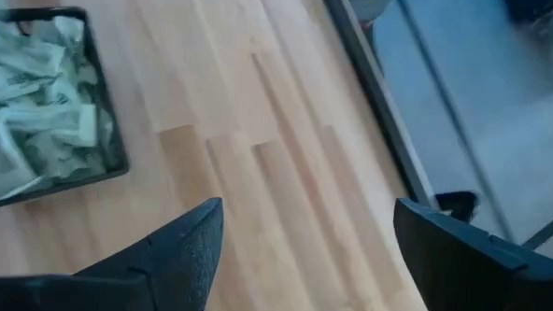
| far object the spot at x=297, y=176 vs the spot at x=427, y=60 | The spot at x=427, y=60 |
| distance camera to the spot at x=485, y=283 | 6 centimetres |
| the spot at x=147, y=162 camera depth | 31 centimetres |
| nearer of the spot at x=503, y=134 and the spot at x=417, y=138 | The spot at x=417, y=138 |
| depth to the spot at x=446, y=230 | 8 centimetres |
